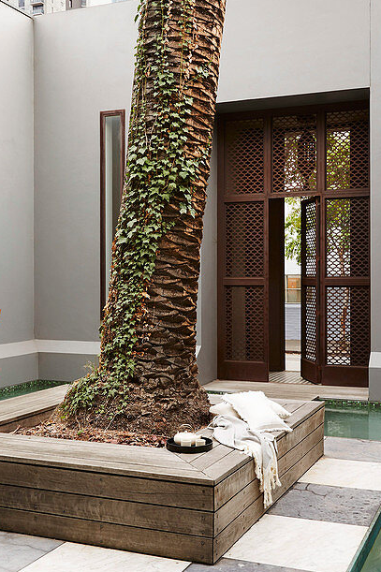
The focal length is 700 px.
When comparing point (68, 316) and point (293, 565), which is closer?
point (293, 565)

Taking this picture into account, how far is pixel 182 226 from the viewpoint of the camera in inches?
145

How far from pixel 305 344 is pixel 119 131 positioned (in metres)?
3.21

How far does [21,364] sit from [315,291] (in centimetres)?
336

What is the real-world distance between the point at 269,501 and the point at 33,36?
6535 mm

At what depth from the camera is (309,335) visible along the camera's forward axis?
7918mm

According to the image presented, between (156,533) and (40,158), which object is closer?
(156,533)

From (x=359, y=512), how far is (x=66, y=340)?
5146mm

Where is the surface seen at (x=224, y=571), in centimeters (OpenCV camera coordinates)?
(13, 108, 267)

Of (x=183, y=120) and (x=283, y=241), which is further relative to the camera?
(x=283, y=241)

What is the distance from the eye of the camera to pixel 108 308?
12.7 ft

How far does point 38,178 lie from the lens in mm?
8111

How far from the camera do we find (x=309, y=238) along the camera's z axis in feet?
25.8

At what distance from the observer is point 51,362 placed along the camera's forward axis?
8041 mm

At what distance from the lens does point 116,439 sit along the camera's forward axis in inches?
135

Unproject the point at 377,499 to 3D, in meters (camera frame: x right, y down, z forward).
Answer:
(0.95, 1.09, 3.57)

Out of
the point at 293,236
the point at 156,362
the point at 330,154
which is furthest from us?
the point at 293,236

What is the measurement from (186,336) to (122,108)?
4.51m

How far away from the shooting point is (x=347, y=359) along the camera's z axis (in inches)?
293

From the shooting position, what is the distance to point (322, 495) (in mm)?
3652

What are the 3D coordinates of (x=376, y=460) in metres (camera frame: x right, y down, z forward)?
(1.17, 1.09, 4.39)

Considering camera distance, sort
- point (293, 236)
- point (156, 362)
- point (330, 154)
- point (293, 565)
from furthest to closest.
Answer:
point (293, 236) → point (330, 154) → point (156, 362) → point (293, 565)

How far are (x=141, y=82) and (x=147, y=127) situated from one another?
26 centimetres
